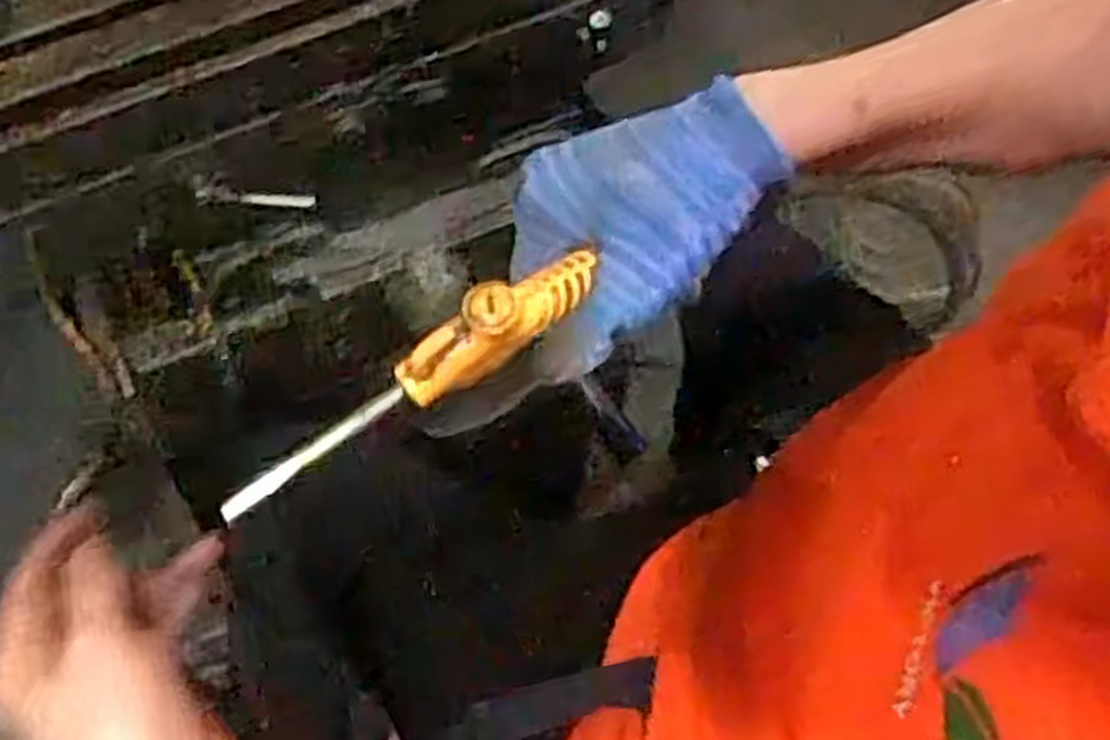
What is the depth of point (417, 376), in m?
0.37
